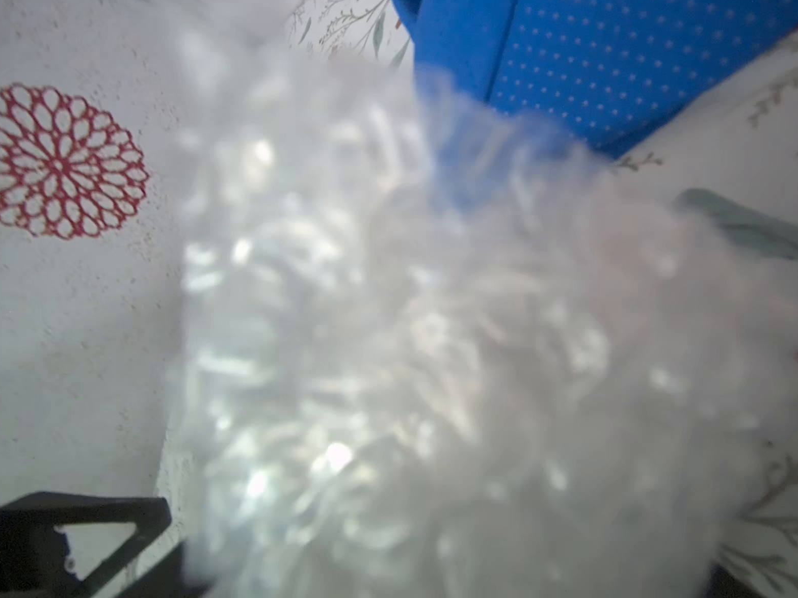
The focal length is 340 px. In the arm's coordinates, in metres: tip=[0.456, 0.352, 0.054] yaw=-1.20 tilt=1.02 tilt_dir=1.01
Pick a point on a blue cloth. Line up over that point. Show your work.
Blue cloth: at (603, 57)
Spot straight below the gripper: (507, 465)
Error right in the picture ≈ 0.054 m
Error up in the picture ≈ 0.107 m
Picture right, in the arm's axes = (cos(yaw), sin(yaw)) = (cos(-1.20), sin(-1.20)) = (0.362, -0.932)
Picture up, in the arm's axes = (-sin(yaw), cos(yaw)) = (0.932, 0.362)
Move = error right * picture right + error up * picture up = 0.054 * (0.362, -0.932) + 0.107 * (0.932, 0.362) = (0.119, -0.012) m
Goal = tip + move = (0.456, 0.352) + (0.119, -0.012) = (0.575, 0.340) m
Distance to move = sqrt(0.119^2 + (-0.012)^2) = 0.120 m
Lined up to begin with (within 0.02 m)? 0.120 >= 0.02, so no
